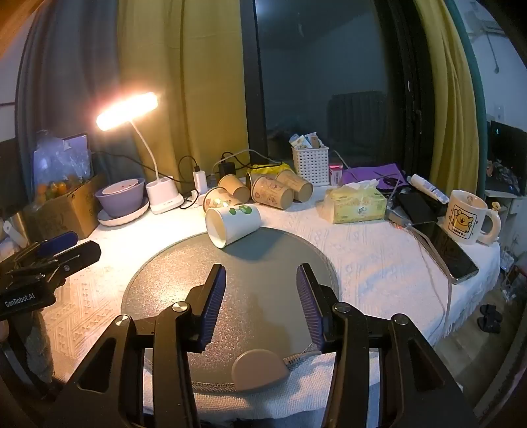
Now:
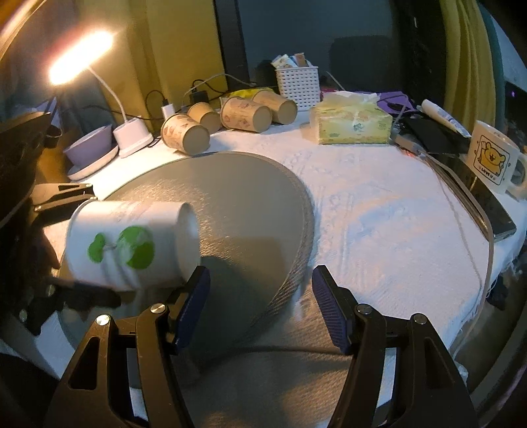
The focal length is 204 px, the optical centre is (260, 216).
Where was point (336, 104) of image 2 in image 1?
[347, 192]
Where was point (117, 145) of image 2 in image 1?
[149, 200]
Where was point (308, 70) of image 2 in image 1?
[321, 151]
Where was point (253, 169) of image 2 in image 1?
[289, 245]
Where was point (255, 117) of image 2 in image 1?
[282, 197]
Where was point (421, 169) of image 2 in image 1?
[407, 239]
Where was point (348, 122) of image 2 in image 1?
[355, 207]
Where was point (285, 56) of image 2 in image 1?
[302, 137]
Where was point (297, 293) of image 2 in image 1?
hidden
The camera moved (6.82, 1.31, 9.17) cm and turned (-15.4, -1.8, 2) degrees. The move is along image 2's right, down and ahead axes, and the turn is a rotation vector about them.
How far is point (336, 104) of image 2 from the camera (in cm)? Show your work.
Match in image 1: (347, 192)
Lens distortion: too large to triangulate
Depth by eye ≈ 25.1 cm
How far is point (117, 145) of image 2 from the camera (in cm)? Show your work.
Match in image 1: (149, 200)
Lens distortion: too large to triangulate
Depth by eye ≈ 42.9 cm
